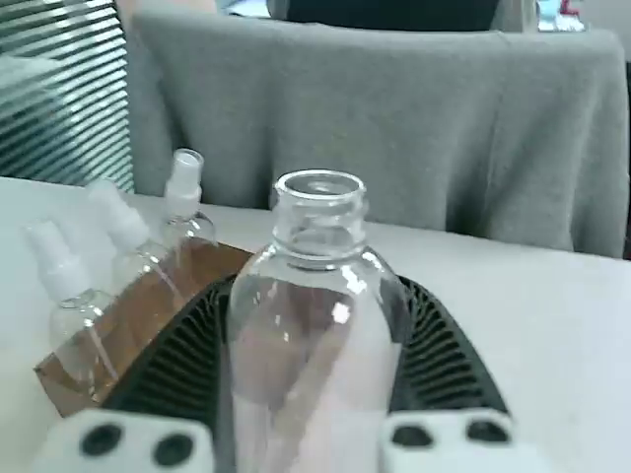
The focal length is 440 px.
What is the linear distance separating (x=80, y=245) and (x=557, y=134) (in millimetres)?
554

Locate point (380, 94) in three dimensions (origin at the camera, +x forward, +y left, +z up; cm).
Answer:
(44.7, -5.5, 14.3)

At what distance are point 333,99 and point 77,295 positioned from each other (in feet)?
1.010

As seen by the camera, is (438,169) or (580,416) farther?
(438,169)

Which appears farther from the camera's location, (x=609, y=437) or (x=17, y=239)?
(x=17, y=239)

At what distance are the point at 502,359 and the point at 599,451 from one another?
0.097 m

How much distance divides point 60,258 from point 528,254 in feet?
1.552

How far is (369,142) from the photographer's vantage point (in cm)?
47.9

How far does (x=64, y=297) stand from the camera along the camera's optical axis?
259 mm

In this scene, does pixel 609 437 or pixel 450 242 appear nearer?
pixel 609 437

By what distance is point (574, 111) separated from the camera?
452mm

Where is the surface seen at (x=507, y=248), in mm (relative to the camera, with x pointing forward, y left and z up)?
(530, -217, -14)

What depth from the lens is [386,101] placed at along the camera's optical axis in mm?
450

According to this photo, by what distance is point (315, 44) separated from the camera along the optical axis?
1.458 feet

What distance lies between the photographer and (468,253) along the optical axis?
1.718 ft

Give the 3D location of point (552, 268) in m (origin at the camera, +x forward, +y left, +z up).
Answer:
(0.503, -0.256, -0.036)

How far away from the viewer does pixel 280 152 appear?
0.515 meters

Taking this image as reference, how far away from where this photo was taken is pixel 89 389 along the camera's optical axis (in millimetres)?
303

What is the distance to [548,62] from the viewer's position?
0.434 metres

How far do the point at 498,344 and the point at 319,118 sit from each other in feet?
0.944

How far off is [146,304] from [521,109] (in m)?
0.394
